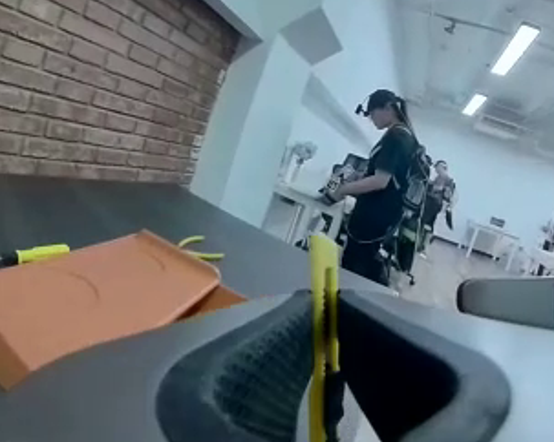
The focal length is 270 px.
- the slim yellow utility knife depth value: 0.112 m.
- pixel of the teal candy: Not in this picture.
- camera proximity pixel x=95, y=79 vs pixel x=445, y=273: Pixel x=95, y=79.
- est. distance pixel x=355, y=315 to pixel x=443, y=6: 3.514 m.
